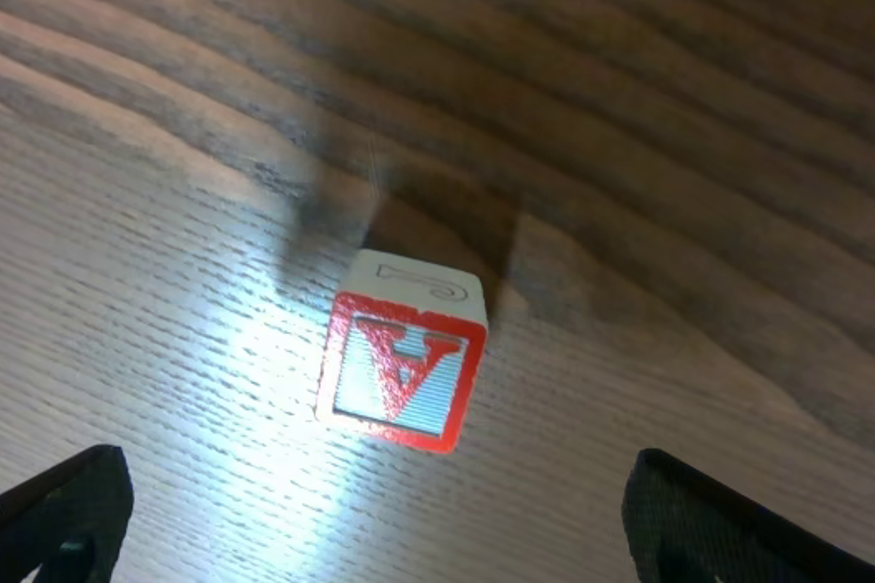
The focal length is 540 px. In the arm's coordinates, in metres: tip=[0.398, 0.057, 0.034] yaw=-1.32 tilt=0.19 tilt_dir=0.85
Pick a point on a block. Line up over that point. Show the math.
Block: pixel (407, 326)
Going straight down, the gripper lands at: (376, 431)
Offset right in the image: about 0.006 m
Offset up in the image: about 0.023 m
Image right, in the arm's axes = (cos(yaw), sin(yaw)) = (cos(-1.32), sin(-1.32)) = (0.248, -0.969)
Image up, in the arm's axes = (-sin(yaw), cos(yaw)) = (0.969, 0.248)
Move = offset right * image right + offset up * image up = 0.006 * (0.248, -0.969) + 0.023 * (0.969, 0.248) = (0.024, 0.000) m
Target = tip + move = (0.398, 0.057) + (0.024, 0.000) = (0.422, 0.057) m
Distance to move = sqrt(0.024^2 + 0.000^2) = 0.024 m
Lined up before the move (within 0.02 m)? 0.024 >= 0.02, so no
